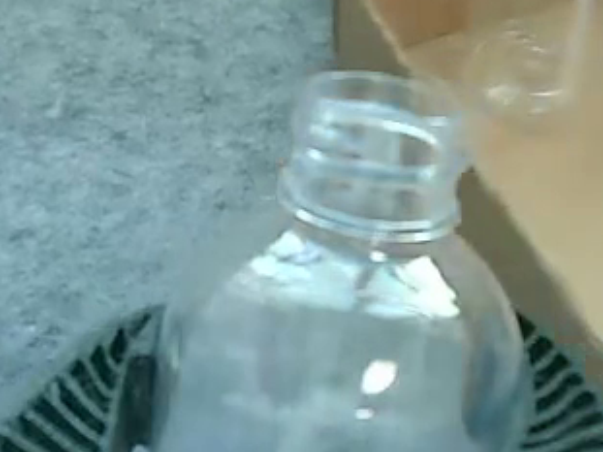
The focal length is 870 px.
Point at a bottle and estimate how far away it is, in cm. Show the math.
Location: (342, 410)
Edge pixels: (159, 347), (520, 347)
Span in the image = 520 − 159 = 361 px
True span ≈ 4.5 cm
Distance from the camera = focal length × true span ÷ span in the image = 870 × 4.5 ÷ 361 = 10.8 cm
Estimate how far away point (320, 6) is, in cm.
29.9
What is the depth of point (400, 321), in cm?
10.2
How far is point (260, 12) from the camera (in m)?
0.298
